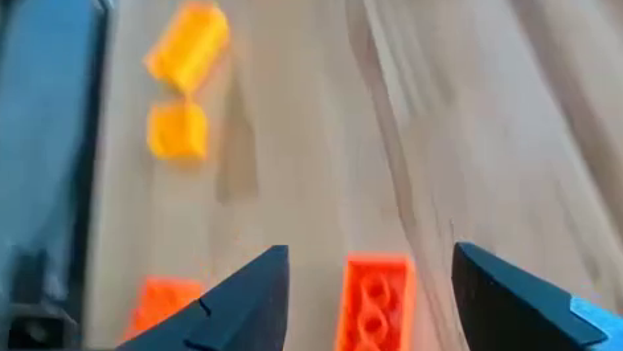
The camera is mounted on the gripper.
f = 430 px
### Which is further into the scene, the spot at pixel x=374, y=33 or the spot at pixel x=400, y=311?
the spot at pixel x=374, y=33

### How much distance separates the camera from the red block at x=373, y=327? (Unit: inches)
7.8 in

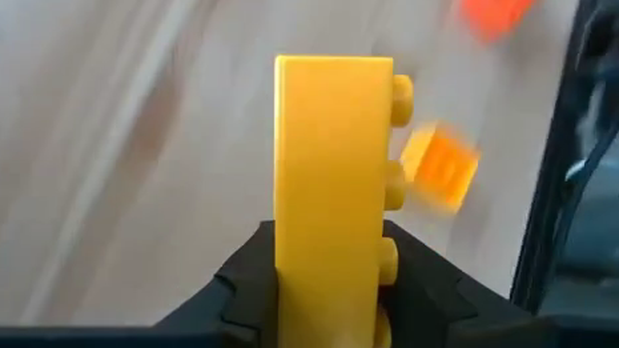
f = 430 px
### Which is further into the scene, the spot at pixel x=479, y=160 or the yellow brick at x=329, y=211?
the spot at pixel x=479, y=160

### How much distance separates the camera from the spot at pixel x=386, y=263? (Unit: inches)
3.3 in

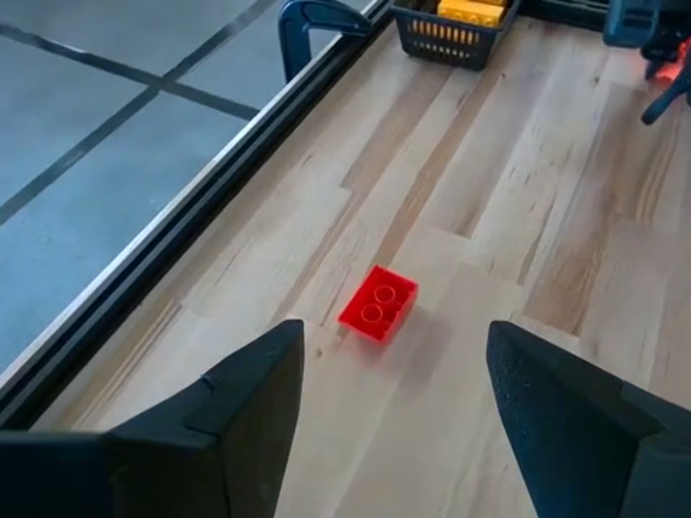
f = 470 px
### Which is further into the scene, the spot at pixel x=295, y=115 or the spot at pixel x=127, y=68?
the spot at pixel x=127, y=68

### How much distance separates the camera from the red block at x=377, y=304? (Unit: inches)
11.5 in

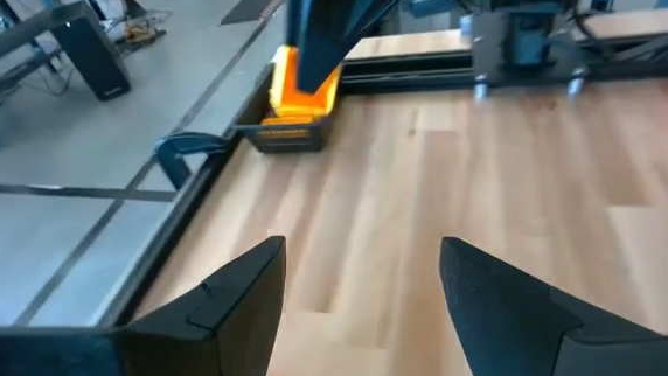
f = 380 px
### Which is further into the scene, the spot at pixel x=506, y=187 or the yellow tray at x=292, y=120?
the yellow tray at x=292, y=120

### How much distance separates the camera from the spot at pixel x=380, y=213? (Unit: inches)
14.8 in

